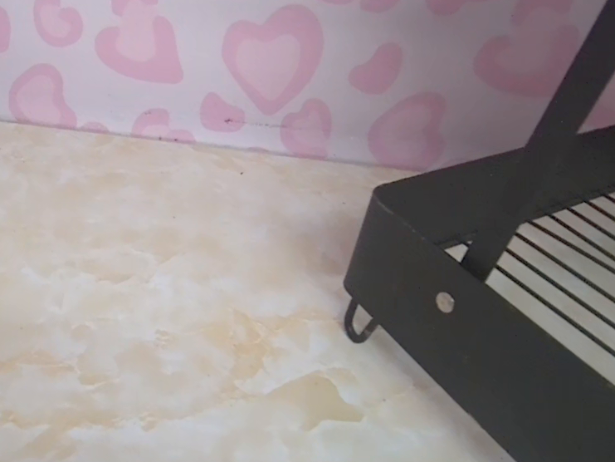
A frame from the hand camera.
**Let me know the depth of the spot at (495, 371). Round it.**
24 centimetres

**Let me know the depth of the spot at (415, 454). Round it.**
26 centimetres

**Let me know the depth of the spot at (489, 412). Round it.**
24 centimetres

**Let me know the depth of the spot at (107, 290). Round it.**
29 centimetres

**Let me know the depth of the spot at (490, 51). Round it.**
47 centimetres

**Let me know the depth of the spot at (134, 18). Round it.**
42 centimetres

